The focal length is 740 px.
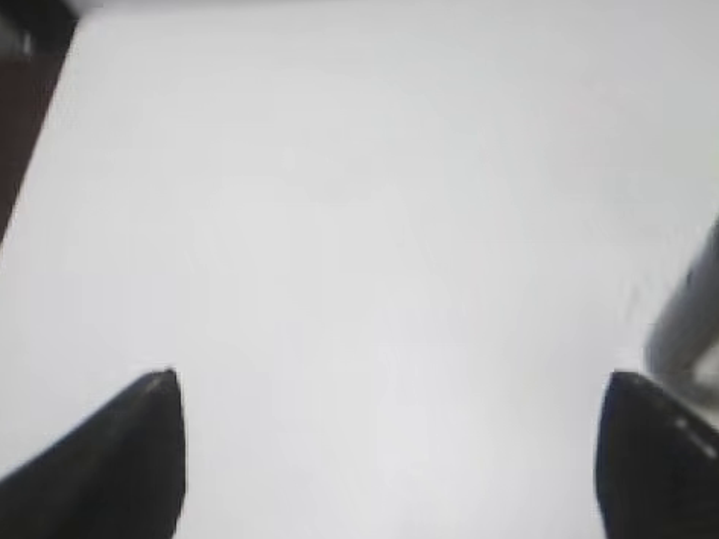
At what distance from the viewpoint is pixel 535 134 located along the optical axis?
0.489 meters

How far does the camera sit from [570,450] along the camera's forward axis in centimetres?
37.5

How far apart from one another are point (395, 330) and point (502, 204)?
10.8 centimetres

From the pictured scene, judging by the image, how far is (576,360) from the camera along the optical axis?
400 millimetres

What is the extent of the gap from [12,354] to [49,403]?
4.5 cm

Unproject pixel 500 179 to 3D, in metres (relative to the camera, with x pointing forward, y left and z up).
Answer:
(0.473, -0.091, 0.057)

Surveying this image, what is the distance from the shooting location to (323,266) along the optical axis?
456 millimetres

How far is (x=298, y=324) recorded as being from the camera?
1.431 feet

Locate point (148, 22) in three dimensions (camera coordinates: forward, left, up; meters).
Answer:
(0.605, 0.172, 0.202)

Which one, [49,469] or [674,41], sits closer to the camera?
[49,469]

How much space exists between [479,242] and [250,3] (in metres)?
0.296

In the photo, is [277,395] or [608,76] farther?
[608,76]

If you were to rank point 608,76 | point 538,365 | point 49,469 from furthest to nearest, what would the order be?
point 608,76, point 538,365, point 49,469

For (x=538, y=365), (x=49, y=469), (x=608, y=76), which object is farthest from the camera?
(x=608, y=76)

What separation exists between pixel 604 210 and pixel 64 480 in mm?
408

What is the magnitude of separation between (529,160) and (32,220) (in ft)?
1.095

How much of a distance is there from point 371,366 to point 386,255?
0.241 feet

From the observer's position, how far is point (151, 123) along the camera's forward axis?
0.545 m

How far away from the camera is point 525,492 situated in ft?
1.208

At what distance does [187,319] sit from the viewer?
449 mm

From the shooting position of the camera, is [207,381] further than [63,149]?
No

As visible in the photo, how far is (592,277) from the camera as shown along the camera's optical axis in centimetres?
42.5

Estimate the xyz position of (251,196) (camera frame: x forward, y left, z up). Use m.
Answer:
(0.495, 0.072, 0.049)
